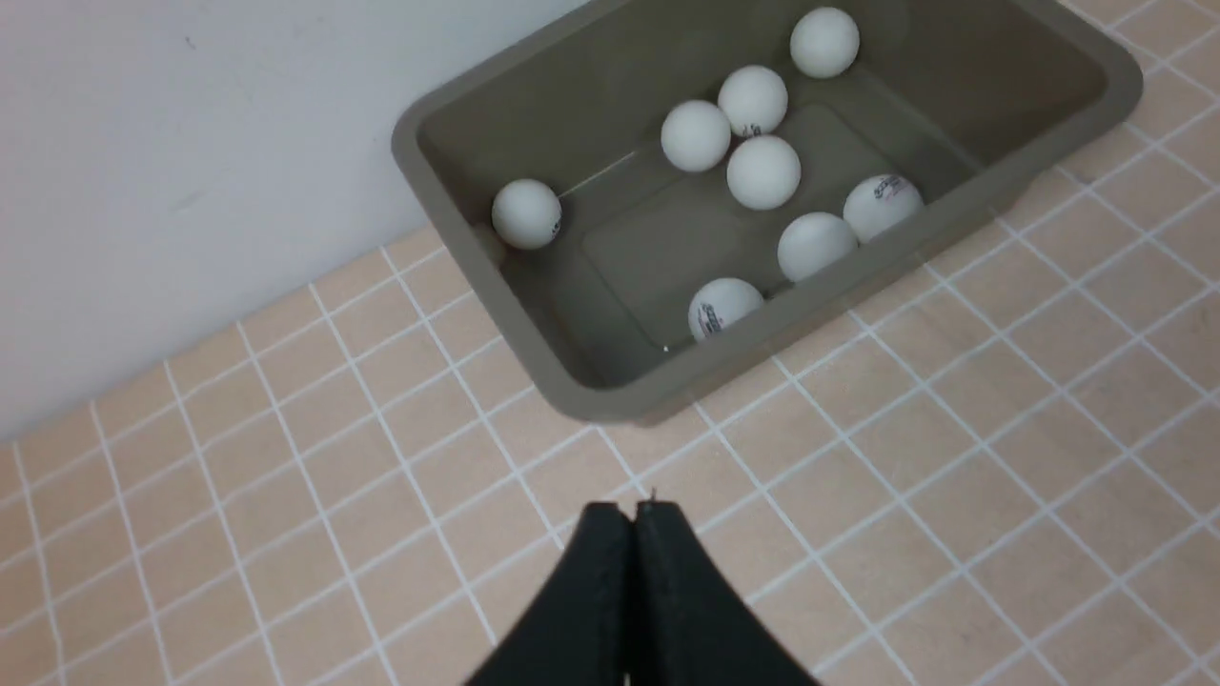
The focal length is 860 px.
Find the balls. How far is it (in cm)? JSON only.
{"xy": [762, 172], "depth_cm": 46.4}
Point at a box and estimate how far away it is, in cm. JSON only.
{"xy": [591, 394], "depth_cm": 34.3}
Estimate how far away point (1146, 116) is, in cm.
47.0
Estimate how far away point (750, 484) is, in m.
0.405
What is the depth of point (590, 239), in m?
0.498
